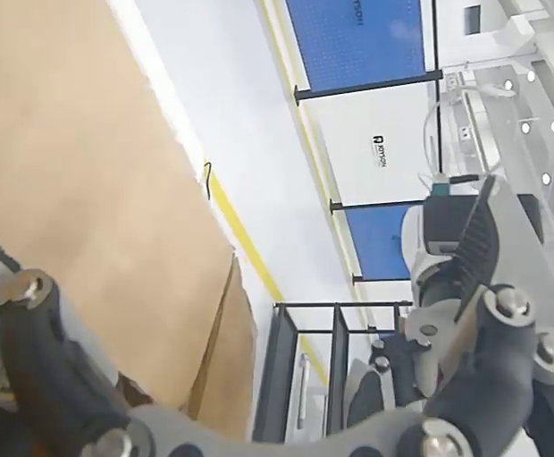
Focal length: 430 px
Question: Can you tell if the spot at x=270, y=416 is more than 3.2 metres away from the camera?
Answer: no

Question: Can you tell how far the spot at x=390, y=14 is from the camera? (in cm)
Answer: 273.5 centimetres

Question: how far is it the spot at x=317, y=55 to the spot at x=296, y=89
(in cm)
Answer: 38.2 centimetres

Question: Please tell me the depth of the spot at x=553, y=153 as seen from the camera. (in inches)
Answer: 222.9 inches

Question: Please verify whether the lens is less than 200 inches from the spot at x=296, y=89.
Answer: yes

